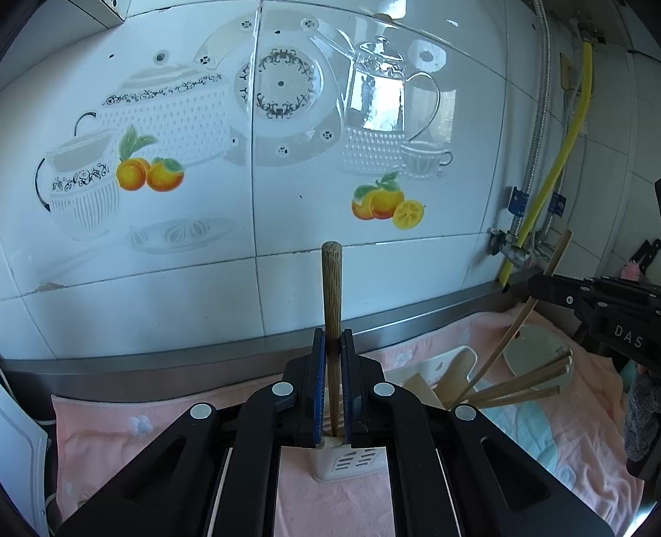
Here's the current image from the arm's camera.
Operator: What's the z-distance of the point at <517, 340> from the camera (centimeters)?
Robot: 44.0 cm.
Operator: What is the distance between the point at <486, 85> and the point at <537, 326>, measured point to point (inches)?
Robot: 19.5 in.
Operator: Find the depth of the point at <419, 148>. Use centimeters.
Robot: 25.8 cm.
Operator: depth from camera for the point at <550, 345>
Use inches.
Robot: 15.9 in.
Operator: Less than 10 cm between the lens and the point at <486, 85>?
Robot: No.
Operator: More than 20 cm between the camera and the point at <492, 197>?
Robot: Yes.
